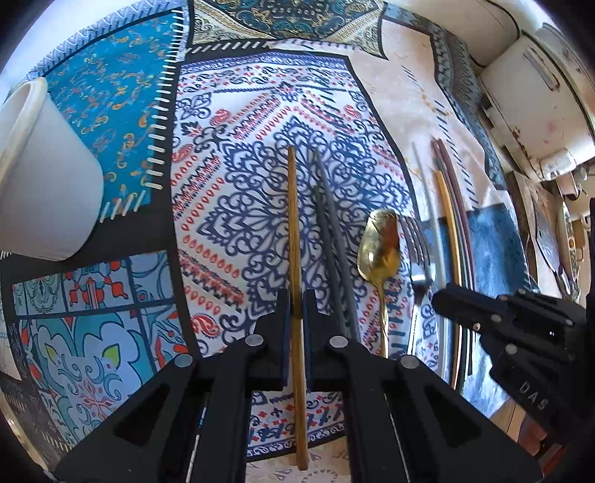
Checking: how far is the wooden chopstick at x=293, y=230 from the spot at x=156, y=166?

about 10.1 cm

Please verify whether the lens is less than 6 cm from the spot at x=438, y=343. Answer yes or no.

no

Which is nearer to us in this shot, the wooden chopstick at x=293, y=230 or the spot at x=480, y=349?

the wooden chopstick at x=293, y=230

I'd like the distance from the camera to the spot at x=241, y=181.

about 13.6 cm

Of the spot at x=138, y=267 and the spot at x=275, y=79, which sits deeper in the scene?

the spot at x=275, y=79

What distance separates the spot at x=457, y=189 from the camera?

about 17.7 cm

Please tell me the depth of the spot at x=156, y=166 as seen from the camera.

about 12.4 cm

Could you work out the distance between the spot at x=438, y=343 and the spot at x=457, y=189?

about 14.2 cm

